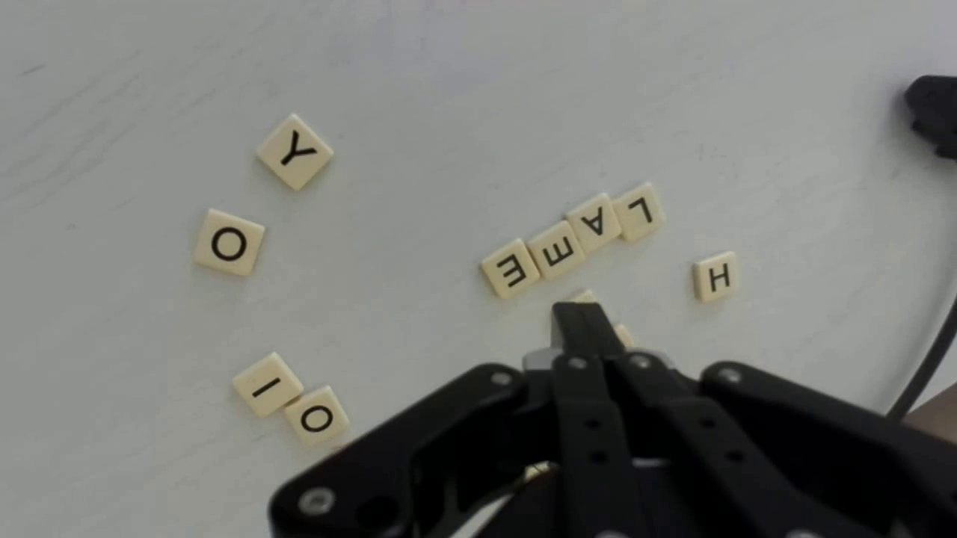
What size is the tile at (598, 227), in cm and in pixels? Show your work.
Physical size: about 1.9 cm
Opposite edges: (584, 202), (607, 243)
Size in pixels = sqrt((607 - 584)^2 + (243 - 202)^2) = 47 px
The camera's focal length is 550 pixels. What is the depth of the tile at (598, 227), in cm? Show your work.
Distance = focal length * physical size / size in pixels = 550 * 1.9 / 47 = 22.2 cm
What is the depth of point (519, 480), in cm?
12.1
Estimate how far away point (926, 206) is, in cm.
26.6
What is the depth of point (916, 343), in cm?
28.7
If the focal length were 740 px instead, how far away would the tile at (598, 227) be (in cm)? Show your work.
Distance = focal length * physical size / size in pixels = 740 * 1.9 / 47 = 29.9 cm
